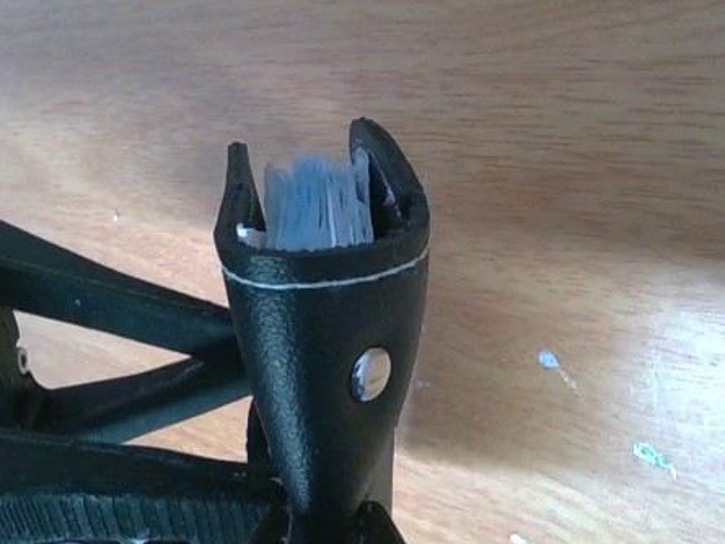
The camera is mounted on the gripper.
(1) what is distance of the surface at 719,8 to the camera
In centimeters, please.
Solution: 11.5 centimeters
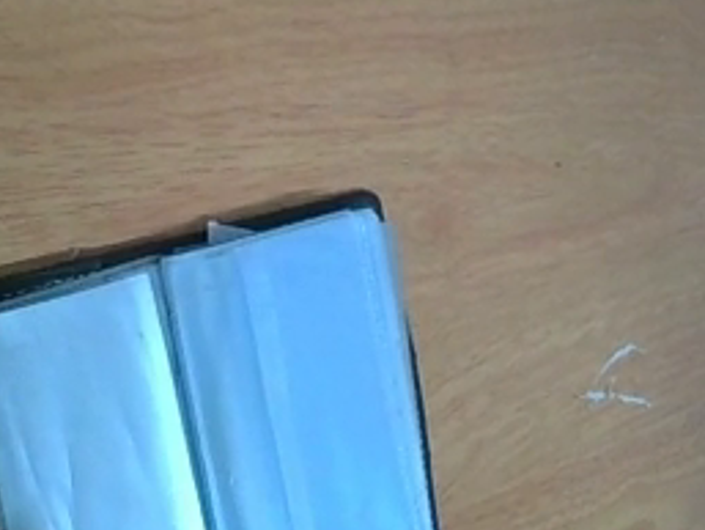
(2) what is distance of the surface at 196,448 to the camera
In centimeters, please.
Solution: 24.6 centimeters
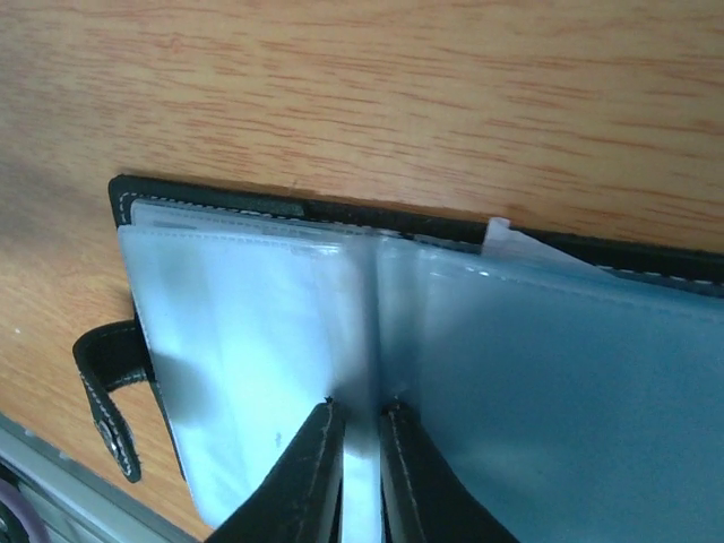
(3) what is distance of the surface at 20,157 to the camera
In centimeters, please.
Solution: 12.6 centimeters
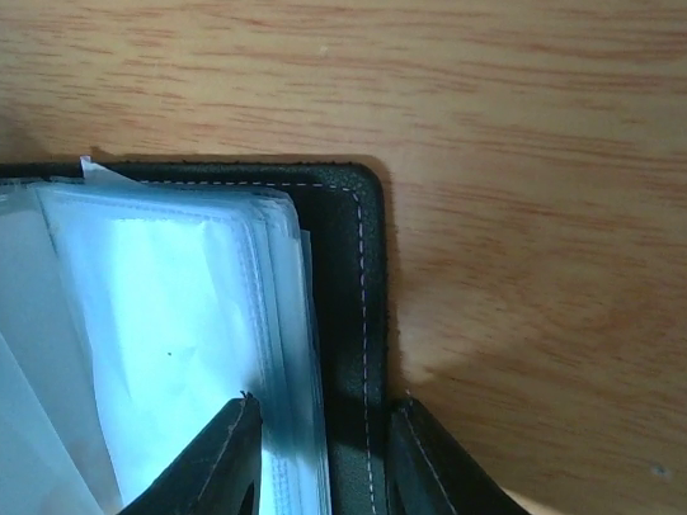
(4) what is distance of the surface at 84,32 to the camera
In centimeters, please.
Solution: 9.3 centimeters
